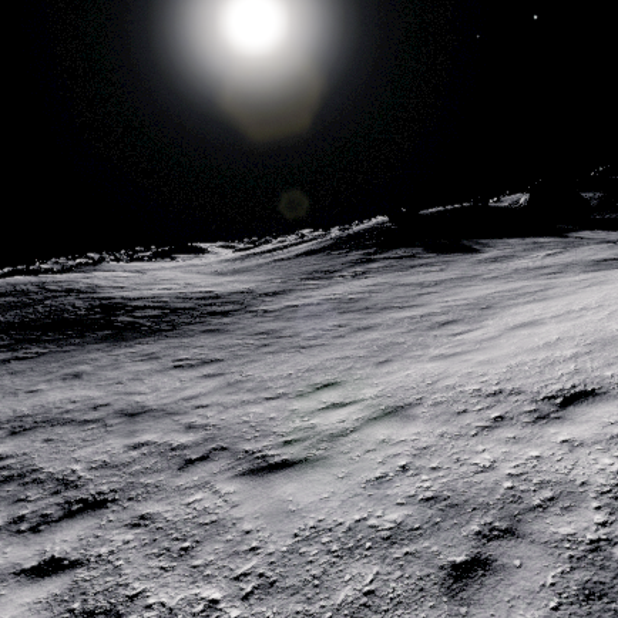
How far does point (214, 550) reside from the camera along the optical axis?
4.43 meters

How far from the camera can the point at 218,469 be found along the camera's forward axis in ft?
20.2

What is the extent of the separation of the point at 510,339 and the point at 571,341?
47.2 inches

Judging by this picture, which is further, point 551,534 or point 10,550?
point 10,550

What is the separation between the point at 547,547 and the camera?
10.9 ft

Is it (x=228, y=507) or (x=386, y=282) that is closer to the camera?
(x=228, y=507)

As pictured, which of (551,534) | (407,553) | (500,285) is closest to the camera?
(551,534)

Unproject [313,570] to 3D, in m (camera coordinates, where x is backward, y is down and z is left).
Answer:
(-3.80, 1.99, -0.03)

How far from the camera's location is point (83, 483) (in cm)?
649

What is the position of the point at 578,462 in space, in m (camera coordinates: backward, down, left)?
(-4.04, 1.26, -2.26)

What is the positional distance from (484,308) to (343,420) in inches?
260

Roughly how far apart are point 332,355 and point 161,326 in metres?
8.47

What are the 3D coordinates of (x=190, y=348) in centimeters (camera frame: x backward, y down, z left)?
(-1314, 106, 339)

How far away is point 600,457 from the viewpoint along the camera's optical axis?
4.01 meters

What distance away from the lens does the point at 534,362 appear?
6694 mm

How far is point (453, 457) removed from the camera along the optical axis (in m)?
4.72

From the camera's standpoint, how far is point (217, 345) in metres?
13.0

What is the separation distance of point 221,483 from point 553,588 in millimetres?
3701

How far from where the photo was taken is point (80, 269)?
4607 centimetres

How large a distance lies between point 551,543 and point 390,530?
1177 mm

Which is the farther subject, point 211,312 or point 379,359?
point 211,312

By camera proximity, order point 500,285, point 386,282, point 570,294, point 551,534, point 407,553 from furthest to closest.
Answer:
point 386,282, point 500,285, point 570,294, point 407,553, point 551,534

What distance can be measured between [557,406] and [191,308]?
15398mm
